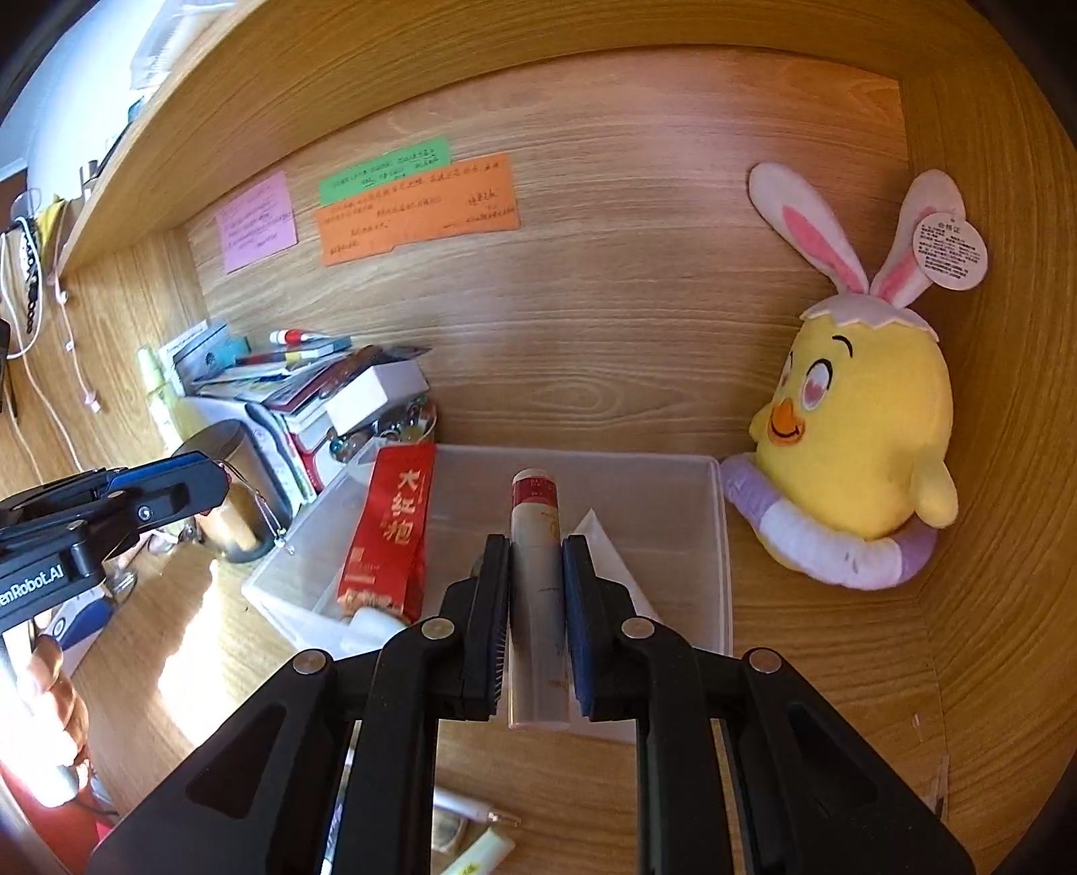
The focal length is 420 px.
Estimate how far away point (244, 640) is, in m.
0.247
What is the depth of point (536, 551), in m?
0.114
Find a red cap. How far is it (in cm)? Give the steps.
Location: (535, 489)
Edges: (512, 488), (556, 488)
Apparent size = 556 - 512 = 44 px
Actual size ≈ 1.4 cm
Distance = focal length × actual size / apparent size = 420 × 1.4 / 44 = 13.4 cm
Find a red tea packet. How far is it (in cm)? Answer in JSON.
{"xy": [391, 532], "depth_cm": 27.2}
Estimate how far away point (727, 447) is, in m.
0.346
